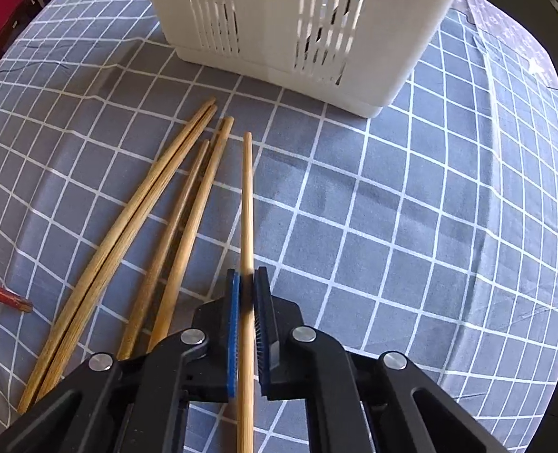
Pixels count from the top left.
Which is nearest the camera out of pixel (x=213, y=442) and pixel (x=313, y=92)? Tell me briefly.
Going with pixel (x=213, y=442).
depth of pixel (x=365, y=173)
No need to be exact. Tell me briefly.
148 mm.
Given 200 mm, is pixel (x=310, y=218) nearer the camera than that? (Y/N)
Y
Give me the depth of pixel (x=416, y=192). No need to be exact. Answer in a sentence.
I'd estimate 147 mm.
Depth-wise, which is further back, pixel (x=211, y=48) or pixel (x=358, y=362)? Answer in a sentence.
The more distant is pixel (x=211, y=48).
what's the real distance pixel (x=416, y=192) to pixel (x=365, y=173)
No need to be exact. Tell me briefly.
~32 mm
how far away is pixel (x=358, y=362) from pixel (x=313, y=92)
No need to be exact. Tell me briefly.
Roughly 132 mm in a straight line.
